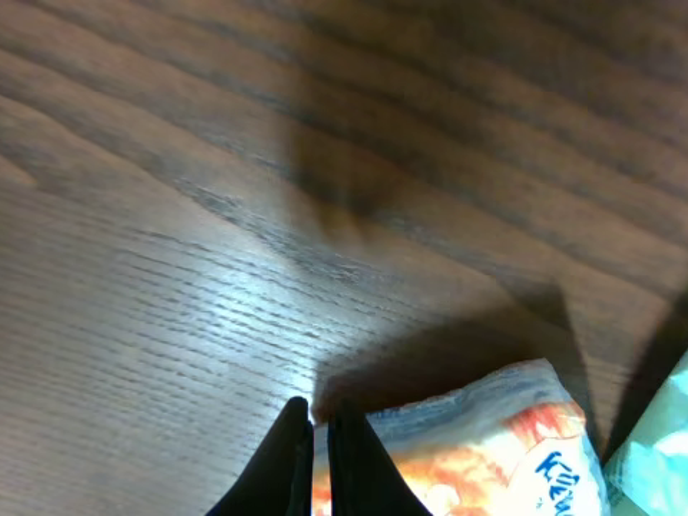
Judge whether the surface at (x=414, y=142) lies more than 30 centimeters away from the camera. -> No.
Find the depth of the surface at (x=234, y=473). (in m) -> Approximately 0.149 meters.
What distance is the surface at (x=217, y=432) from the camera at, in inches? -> Approximately 5.7 inches.
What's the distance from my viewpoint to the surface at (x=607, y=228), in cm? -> Approximately 12.3 centimeters.
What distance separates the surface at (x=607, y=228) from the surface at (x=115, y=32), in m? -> Approximately 0.133 meters.
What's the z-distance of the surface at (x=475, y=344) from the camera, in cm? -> Approximately 13.4 centimeters.
